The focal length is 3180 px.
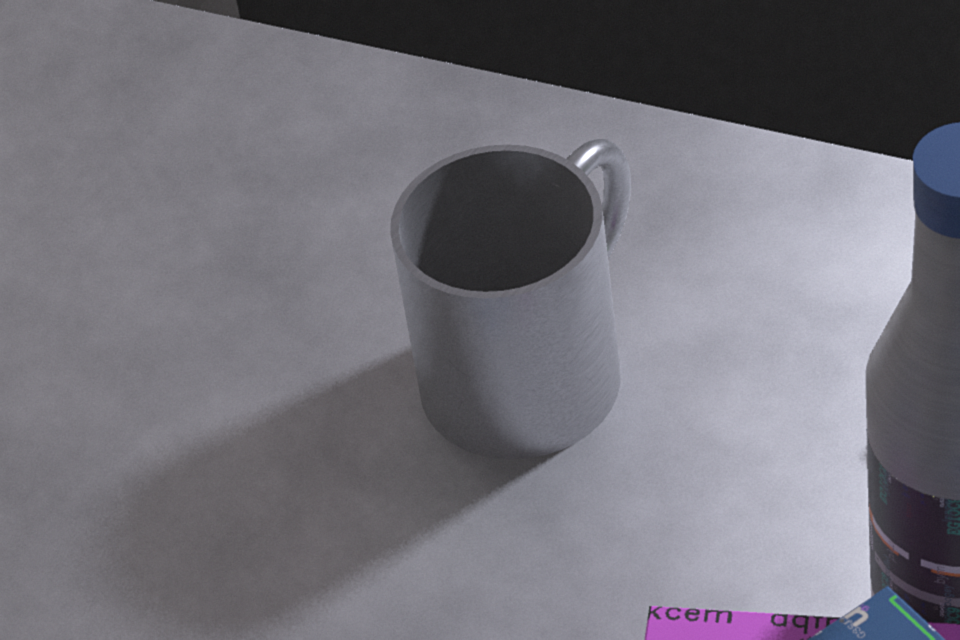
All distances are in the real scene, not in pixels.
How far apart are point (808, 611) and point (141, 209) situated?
0.33 meters

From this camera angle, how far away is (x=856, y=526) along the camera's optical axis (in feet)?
3.63

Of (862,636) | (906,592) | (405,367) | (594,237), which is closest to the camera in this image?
(862,636)

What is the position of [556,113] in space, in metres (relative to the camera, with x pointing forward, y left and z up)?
(1.263, -0.030, 0.082)

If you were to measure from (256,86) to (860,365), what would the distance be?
289mm

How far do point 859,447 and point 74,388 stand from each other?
294 mm

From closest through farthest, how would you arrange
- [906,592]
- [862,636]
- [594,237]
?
[862,636] → [906,592] → [594,237]

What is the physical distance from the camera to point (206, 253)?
1.23 metres

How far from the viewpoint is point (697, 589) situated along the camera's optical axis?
1.10 m

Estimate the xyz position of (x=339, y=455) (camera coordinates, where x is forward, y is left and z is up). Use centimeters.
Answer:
(115.5, 5.1, -4.9)

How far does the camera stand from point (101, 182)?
1264mm

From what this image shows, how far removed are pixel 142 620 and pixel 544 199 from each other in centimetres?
20.7

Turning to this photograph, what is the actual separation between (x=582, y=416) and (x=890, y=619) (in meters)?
0.27

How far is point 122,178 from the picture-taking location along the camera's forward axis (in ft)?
4.15

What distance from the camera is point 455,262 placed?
116.3cm

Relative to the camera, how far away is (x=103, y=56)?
131.5cm

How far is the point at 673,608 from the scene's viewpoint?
1019mm

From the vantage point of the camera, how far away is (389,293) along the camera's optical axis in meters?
1.21

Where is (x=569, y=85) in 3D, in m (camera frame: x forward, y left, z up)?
(1.740, -0.049, 0.128)

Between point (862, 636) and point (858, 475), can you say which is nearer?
point (862, 636)

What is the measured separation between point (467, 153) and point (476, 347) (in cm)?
7.4

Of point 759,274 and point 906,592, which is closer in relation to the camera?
point 906,592
